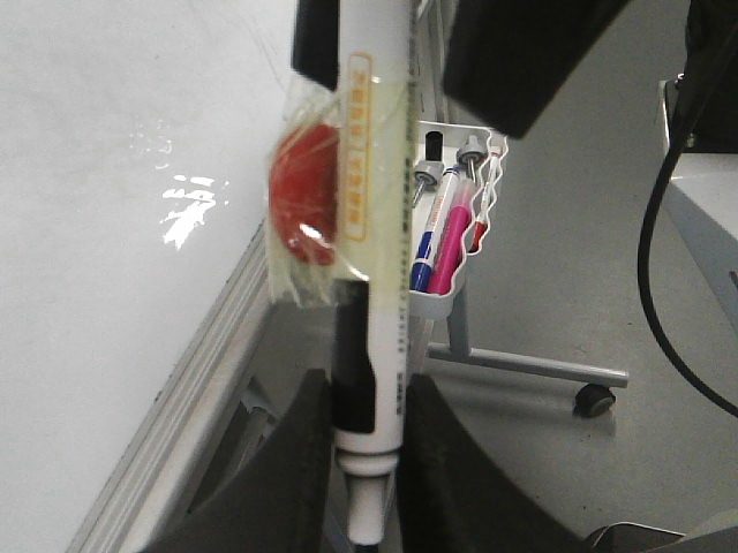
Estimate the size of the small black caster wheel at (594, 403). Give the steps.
Actual size ≈ 6.0 cm
Opposite edges: (594, 384), (594, 417)
Size in the image = 417 - 384 = 33 px
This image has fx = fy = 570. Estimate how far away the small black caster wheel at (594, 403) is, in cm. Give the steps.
Distance from the camera = focal length * actual size / size in the image = 570 * 6.0 / 33 = 103.6 cm
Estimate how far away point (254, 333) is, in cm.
20.1
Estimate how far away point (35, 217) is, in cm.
17.6
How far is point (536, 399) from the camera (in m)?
1.089
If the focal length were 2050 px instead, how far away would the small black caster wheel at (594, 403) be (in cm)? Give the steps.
Distance from the camera = focal length * actual size / size in the image = 2050 * 6.0 / 33 = 372.7 cm
